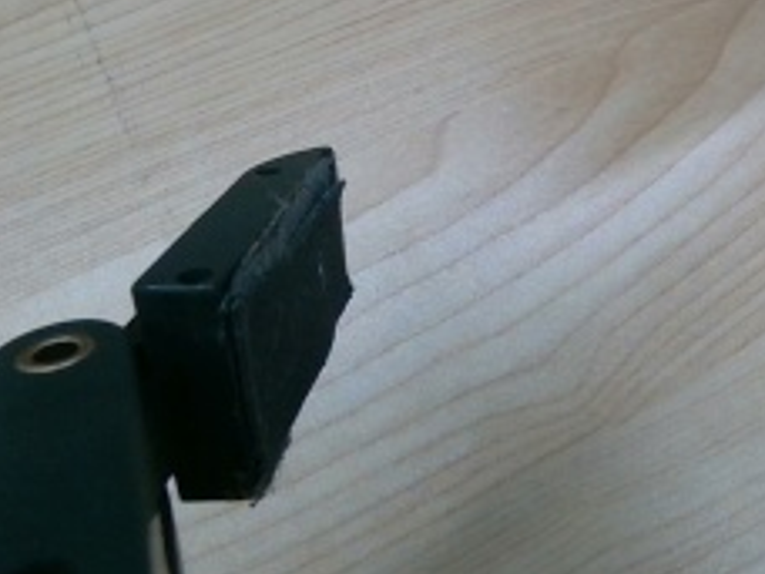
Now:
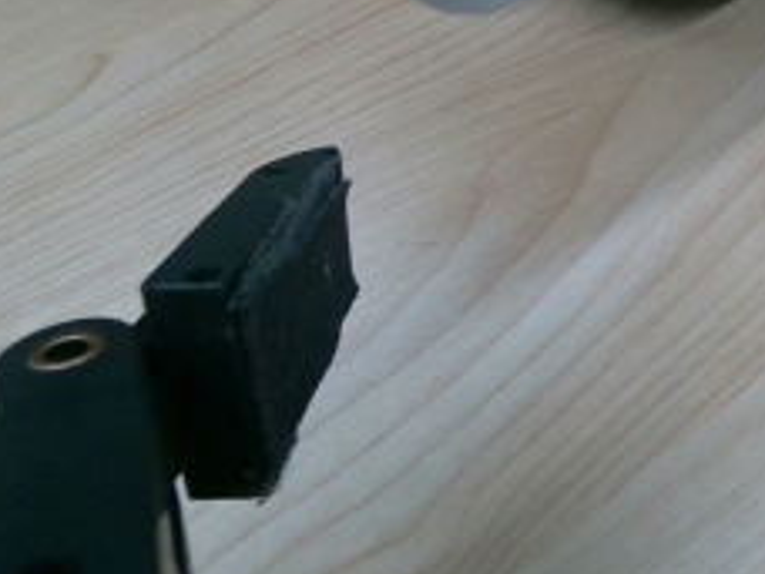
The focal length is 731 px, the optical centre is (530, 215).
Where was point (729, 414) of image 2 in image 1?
out of view
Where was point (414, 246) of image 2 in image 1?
[551, 109]
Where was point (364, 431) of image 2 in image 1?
[501, 269]
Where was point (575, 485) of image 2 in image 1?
[706, 336]
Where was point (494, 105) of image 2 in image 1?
out of view
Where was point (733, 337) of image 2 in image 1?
out of view
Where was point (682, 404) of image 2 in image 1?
out of view
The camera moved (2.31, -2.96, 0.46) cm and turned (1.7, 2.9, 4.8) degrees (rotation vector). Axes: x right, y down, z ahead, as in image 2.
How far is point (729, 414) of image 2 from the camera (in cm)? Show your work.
In image 1: out of view, so can't triangulate
Depth ≈ 16.6 cm
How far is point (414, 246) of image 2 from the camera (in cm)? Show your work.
In image 1: (551, 109)
Lens distortion: small
Corrected for the turn = (551, 109) rotated by (-1.7, -2.9, -4.8) degrees = (506, 131)
Parallax in y = 131 − 246 = -115 px
Pixels from centre = 131 − 215 = -84 px
Depth = (focal length × move down − pixels from centre × move ahead) ÷ parallax = (731 × (-2.96) − (-84) × 0.46) ÷ (-115) = (-2163.76 − (-38.64)) ÷ (-115) = -2125.12 ÷ (-115) = 18.5 cm
